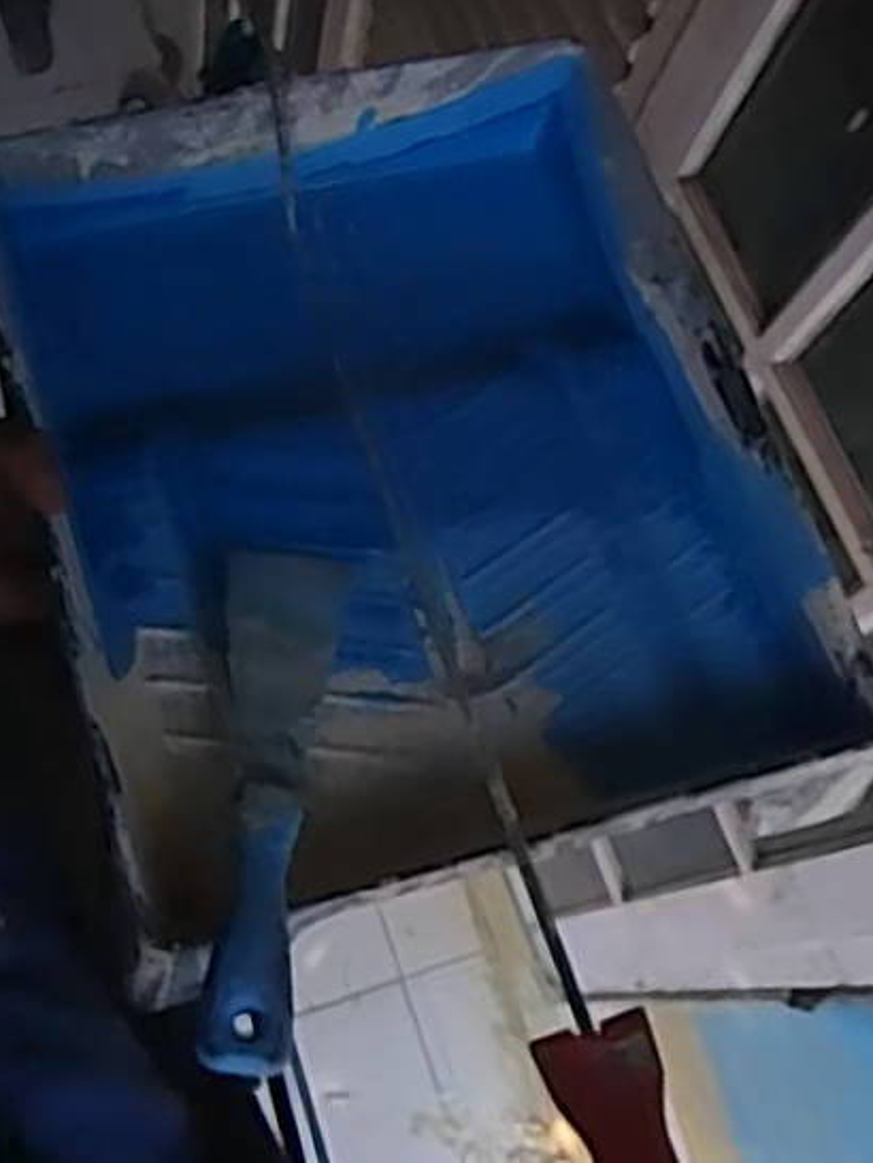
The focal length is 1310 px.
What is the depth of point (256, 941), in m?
0.462
